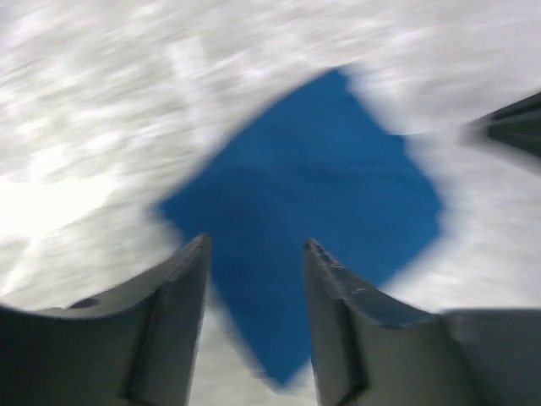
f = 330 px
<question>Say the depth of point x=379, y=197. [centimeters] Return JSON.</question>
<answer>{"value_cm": 33.6}</answer>
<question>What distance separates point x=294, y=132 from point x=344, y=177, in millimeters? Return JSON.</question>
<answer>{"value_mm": 66}</answer>
